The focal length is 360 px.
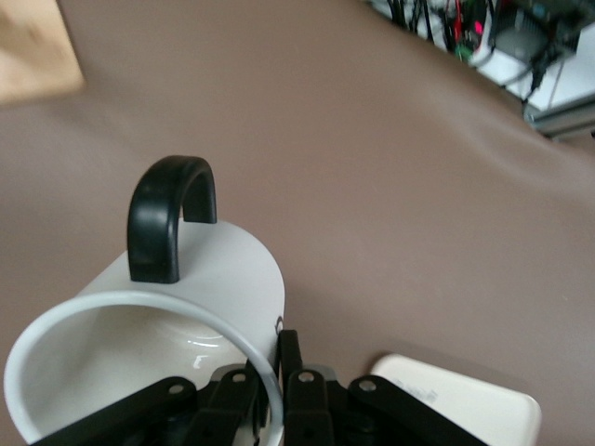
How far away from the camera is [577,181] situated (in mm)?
606

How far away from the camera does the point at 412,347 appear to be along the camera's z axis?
0.517m

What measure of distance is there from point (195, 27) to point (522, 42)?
1.601 feet

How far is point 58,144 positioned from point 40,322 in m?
0.367

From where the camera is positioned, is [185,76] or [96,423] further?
[185,76]

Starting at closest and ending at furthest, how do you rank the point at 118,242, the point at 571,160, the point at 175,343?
the point at 175,343 < the point at 118,242 < the point at 571,160

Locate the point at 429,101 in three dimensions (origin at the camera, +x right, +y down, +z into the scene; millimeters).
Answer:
(189, -185, 528)

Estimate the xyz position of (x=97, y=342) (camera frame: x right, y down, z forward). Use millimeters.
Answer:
(-87, 50, 153)

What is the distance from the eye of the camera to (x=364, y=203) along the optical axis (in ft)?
1.636

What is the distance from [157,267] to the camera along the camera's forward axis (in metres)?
0.111

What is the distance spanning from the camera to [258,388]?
123 millimetres

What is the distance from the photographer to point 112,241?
41.1cm

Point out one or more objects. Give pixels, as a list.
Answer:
- cup (187,317)

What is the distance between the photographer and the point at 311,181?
0.478 m

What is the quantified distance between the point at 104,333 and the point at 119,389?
0.026 metres

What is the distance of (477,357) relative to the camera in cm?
54.7

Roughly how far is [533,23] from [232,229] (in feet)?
2.026

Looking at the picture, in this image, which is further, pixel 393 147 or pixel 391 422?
pixel 393 147
